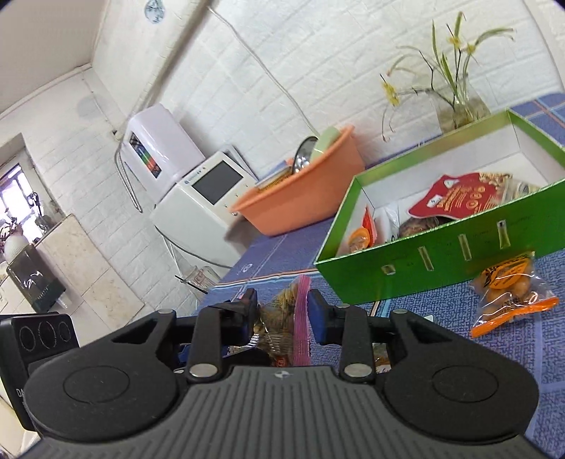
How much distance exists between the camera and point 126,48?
770 mm

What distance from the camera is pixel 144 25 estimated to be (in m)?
0.66

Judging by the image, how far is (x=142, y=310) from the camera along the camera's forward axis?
98.9 centimetres

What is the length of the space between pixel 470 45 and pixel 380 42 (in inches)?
8.82

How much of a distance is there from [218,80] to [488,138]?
0.74 metres

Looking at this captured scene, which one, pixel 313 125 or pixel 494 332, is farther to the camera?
pixel 313 125

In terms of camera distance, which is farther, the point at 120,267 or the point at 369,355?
the point at 120,267

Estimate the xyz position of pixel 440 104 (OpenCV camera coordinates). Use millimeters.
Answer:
(287, -229, 379)

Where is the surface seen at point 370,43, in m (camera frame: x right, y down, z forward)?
(0.193, -0.412, 0.452)

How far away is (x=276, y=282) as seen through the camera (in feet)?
1.47

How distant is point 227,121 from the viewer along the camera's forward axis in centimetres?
81.0

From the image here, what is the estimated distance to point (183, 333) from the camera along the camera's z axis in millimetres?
83

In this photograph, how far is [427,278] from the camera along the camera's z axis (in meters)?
0.21

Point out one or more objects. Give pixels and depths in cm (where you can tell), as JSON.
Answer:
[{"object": "orange snack bag", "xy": [509, 293]}, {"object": "white appliance", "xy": [198, 197], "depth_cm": 75.6}, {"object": "green box", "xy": [441, 257], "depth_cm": 19.3}]

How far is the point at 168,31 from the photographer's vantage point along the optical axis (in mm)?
646

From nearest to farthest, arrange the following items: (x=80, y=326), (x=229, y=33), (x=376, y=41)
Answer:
1. (x=376, y=41)
2. (x=229, y=33)
3. (x=80, y=326)

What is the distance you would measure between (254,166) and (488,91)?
740 millimetres

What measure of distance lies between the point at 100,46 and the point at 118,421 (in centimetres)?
151.8
